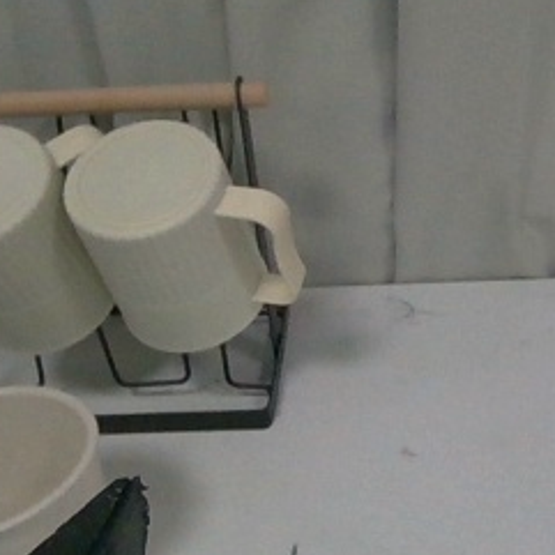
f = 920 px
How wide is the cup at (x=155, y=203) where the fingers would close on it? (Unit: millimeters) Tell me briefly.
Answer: Roughly 84 mm.
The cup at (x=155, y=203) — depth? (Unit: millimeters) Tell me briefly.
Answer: It's roughly 415 mm from the lens.
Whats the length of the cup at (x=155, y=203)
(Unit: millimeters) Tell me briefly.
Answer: around 118 mm
